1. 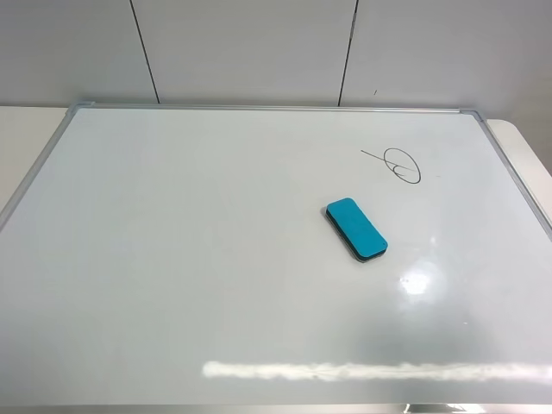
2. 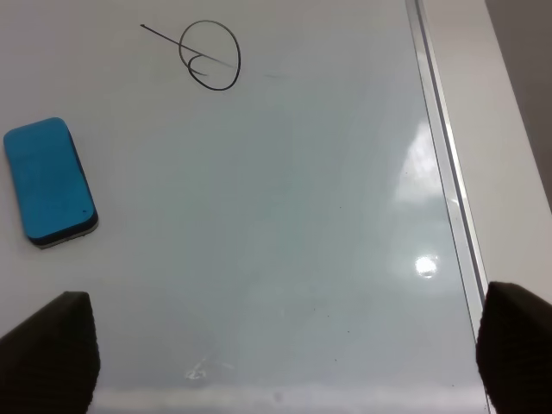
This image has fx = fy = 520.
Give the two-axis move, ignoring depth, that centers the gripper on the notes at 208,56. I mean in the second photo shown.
left: 2.3 inches, up: 0.4 inches
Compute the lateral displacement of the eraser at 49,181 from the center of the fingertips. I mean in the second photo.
left: 6.7 inches
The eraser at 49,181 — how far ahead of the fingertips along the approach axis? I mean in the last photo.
11.4 inches
